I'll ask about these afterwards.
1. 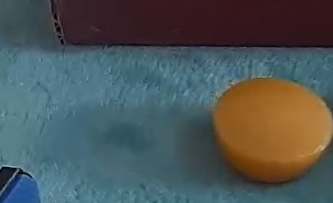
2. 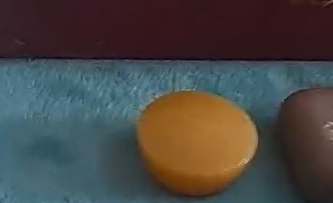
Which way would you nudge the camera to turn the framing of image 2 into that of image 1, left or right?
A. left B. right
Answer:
A
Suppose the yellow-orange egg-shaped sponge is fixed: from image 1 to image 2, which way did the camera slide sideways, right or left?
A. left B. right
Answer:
B
